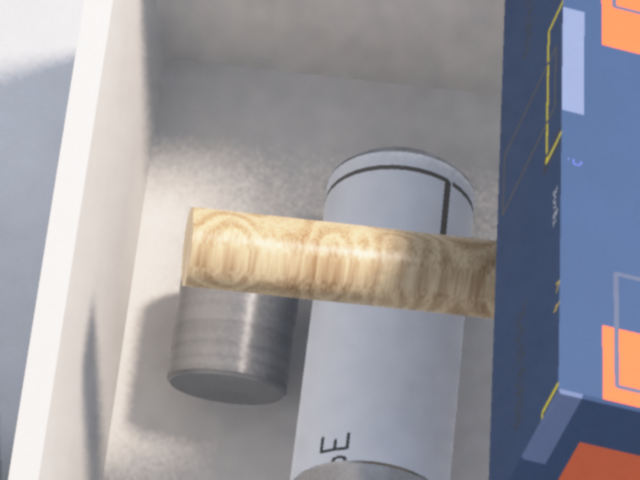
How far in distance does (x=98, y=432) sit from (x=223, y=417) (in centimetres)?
5.6

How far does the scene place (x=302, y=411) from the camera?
0.899 meters

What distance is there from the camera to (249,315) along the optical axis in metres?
0.929

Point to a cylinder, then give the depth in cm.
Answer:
(232, 345), 92.5 cm

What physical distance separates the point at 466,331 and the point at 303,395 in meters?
0.091

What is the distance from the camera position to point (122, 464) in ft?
3.136

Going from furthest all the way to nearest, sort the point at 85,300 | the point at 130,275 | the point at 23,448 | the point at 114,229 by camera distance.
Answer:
1. the point at 130,275
2. the point at 114,229
3. the point at 85,300
4. the point at 23,448

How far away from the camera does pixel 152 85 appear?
0.970 meters

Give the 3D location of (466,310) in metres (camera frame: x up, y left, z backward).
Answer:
(-0.022, -0.045, -0.831)

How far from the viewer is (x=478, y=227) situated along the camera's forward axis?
3.224ft

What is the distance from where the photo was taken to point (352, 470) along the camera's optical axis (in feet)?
2.853

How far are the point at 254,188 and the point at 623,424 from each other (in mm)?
326

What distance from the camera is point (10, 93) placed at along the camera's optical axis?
1003 mm

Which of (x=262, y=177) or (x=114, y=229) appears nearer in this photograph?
(x=114, y=229)

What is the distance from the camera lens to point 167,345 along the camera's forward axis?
969 mm

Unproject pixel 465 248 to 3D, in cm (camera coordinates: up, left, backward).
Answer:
(-0.3, -4.5, -82.9)

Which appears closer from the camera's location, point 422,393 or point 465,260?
point 465,260

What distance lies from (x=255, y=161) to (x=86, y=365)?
15.0 centimetres
